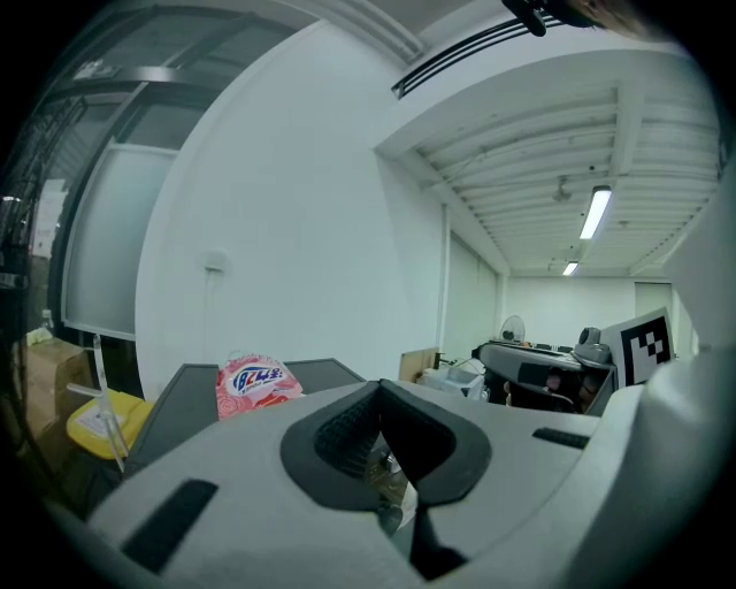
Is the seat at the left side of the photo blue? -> No, it is yellow.
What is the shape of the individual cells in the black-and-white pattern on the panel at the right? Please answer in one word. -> Square
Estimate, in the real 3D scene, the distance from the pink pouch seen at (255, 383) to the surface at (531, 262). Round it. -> 5.4 metres
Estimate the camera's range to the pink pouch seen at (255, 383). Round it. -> 0.4 metres
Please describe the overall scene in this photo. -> The photo shows a wide-angle view of an indoor room with white walls and a white ceiling fitted with bright lights. A pale gripper with black jaws occupies the foreground, and a pink bag with printed lettering rests on a dark surface beyond it. A glass partition and a yellow seat are on the left, while a fan and other equipment are visible in the background on the right.
